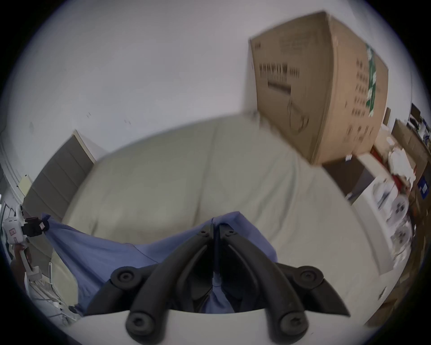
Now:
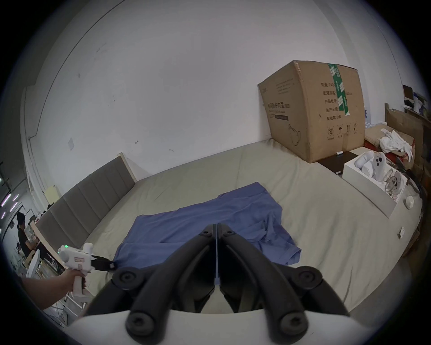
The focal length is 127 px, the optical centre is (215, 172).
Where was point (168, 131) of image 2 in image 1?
[122, 98]
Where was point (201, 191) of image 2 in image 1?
[150, 195]
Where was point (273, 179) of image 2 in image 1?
[257, 191]
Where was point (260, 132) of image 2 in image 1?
[243, 101]
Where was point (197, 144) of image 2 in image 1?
[158, 112]
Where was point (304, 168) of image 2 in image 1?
[305, 175]
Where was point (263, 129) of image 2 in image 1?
[249, 98]
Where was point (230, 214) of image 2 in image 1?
hidden
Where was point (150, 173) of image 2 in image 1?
[108, 150]
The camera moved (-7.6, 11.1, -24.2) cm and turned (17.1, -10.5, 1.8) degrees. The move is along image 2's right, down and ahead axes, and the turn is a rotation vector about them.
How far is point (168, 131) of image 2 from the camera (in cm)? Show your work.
Match in image 1: (122, 98)
Lens distortion: too large to triangulate
Depth by eye ≈ 108.7 cm
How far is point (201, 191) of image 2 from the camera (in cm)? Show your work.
Match in image 1: (150, 195)
Lens distortion: too large to triangulate
Depth by eye ≈ 63.8 cm
